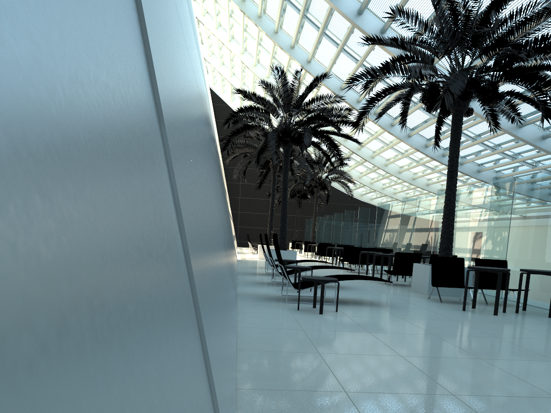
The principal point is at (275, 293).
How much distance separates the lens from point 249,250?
3234cm

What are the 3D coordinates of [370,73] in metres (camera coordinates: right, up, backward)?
(2.07, 4.79, -10.21)

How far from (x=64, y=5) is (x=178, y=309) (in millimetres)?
854

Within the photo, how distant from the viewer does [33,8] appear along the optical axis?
25.1 inches

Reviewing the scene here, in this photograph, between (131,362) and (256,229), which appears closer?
(131,362)

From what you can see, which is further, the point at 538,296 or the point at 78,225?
the point at 538,296

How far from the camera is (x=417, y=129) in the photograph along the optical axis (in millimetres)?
20872

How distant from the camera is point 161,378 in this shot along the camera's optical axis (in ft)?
3.40

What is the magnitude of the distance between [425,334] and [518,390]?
84.3 inches

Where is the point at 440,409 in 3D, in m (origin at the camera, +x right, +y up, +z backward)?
(1.12, -0.79, -3.18)

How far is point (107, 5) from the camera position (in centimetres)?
117

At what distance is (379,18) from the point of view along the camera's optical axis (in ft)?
50.8

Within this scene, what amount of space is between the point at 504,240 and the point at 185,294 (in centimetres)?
1032

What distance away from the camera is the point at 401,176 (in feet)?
92.8

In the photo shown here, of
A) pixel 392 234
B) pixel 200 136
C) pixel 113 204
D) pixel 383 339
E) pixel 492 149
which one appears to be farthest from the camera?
pixel 492 149

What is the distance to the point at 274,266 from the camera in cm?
1088

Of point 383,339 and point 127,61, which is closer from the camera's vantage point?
point 127,61

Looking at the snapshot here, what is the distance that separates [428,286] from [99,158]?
33.6 feet

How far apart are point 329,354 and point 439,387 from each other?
3.78 feet

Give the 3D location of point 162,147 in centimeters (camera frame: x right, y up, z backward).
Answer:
(-42, 55, -176)

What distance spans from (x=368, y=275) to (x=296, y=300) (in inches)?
310

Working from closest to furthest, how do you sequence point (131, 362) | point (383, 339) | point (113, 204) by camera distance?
point (131, 362)
point (113, 204)
point (383, 339)

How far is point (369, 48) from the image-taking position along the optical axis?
16839mm
